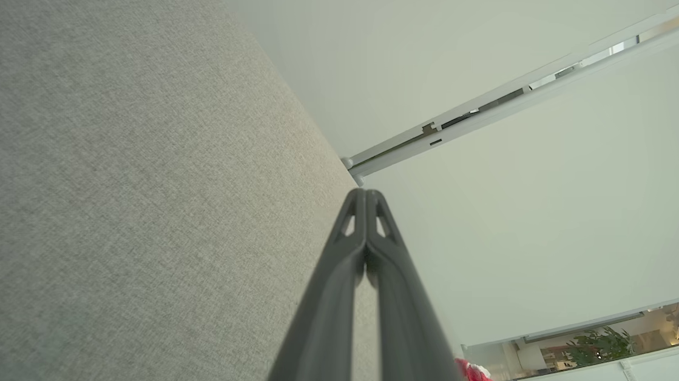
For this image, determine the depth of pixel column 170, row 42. 23.6 cm
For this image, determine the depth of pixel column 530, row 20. 61.3 cm
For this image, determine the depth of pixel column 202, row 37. 27.3 cm
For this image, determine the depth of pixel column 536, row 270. 99.9 cm
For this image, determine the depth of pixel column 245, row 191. 24.4 cm
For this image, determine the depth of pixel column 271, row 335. 21.7 cm
